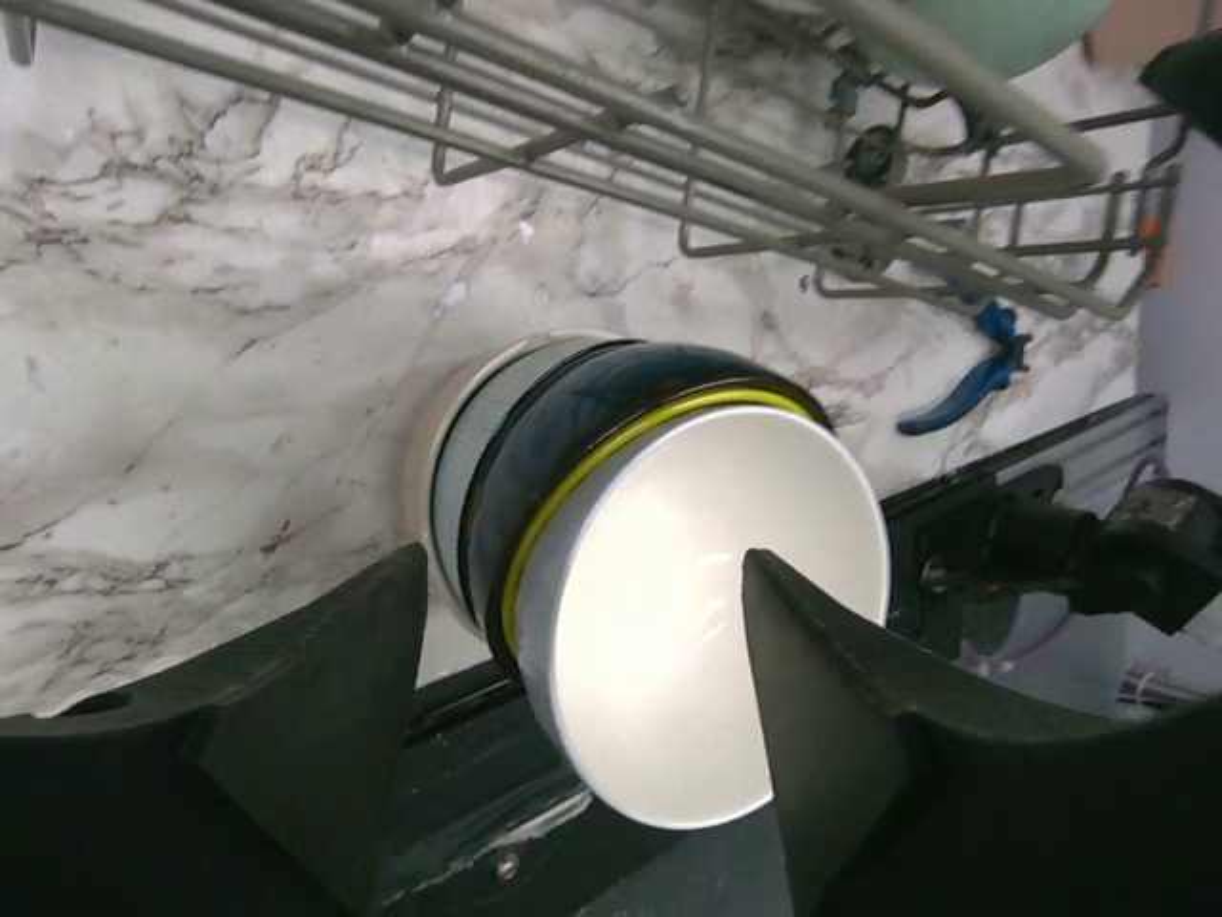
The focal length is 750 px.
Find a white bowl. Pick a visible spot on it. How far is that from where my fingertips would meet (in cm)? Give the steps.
Where the fingertips would meet: pixel (583, 562), depth: about 14.9 cm
White bowl: pixel (634, 663), depth: about 22.4 cm
Ahead = object depth - fingertip depth = 22.4 - 14.9 = 7.5 cm
Right of the fingertips: about 1.2 cm
Down from the fingertips: about 4.0 cm
Straight-line distance = sqrt(ahead^2 + right^2 + down^2) = sqrt(7.5^2 + 1.2^2 + 4.0^2) = 8.6 cm
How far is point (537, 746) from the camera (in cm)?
34.5
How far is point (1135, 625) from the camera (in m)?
0.76
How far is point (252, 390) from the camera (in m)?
0.25
